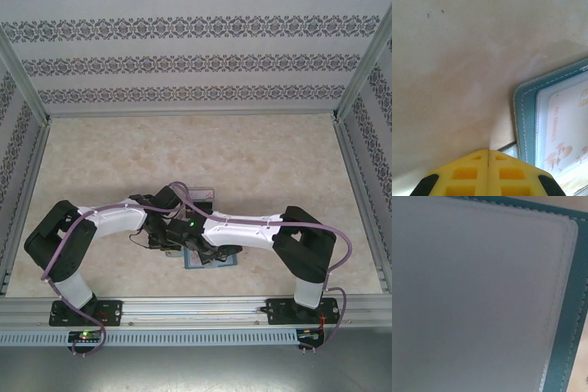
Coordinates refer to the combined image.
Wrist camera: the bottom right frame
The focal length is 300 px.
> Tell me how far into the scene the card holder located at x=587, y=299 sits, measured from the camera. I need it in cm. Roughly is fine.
13 cm
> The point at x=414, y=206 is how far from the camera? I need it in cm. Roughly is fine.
8 cm
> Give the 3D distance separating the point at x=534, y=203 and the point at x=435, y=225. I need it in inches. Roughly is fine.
2 in
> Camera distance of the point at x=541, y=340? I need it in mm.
98 mm
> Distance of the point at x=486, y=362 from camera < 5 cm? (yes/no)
No
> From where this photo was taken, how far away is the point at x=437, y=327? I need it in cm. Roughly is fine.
9 cm
